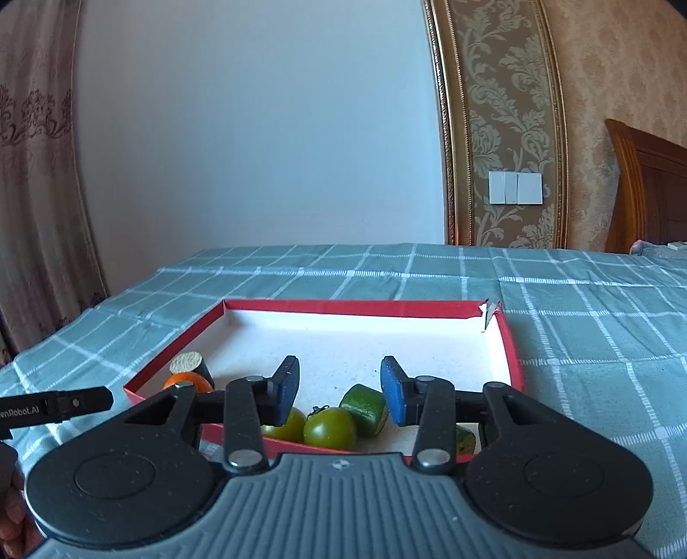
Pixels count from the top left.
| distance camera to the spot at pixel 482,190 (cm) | 75 |
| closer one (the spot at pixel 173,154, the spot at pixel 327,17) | spot at pixel 327,17 |
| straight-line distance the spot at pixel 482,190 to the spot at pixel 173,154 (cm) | 90 |
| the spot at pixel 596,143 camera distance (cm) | 71 |
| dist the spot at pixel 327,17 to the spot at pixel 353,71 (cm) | 20 |
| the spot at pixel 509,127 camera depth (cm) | 68 |
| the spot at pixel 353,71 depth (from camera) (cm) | 71 |
